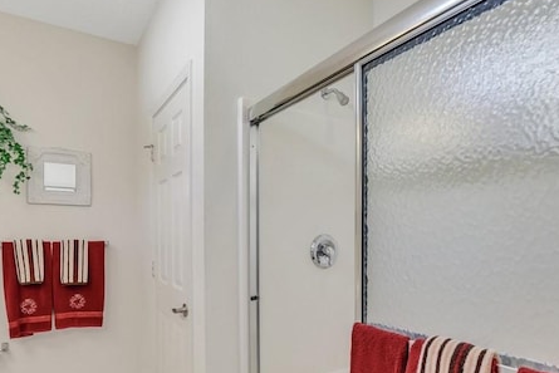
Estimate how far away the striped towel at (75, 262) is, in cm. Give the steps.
Opposite edges: (74, 238), (74, 285)
Real span ~ 30.0 cm
Span in the image = 285 - 238 = 47 px
Focal length ~ 380 px
Depth = focal length * real span / span in the image = 380 * 30.0 / 47 = 242.6 cm
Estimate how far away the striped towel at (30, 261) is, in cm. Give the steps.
Opposite edges: (28, 238), (28, 285)
Real span ~ 28.5 cm
Span in the image = 285 - 238 = 47 px
Depth = focal length * real span / span in the image = 380 * 28.5 / 47 = 230.4 cm
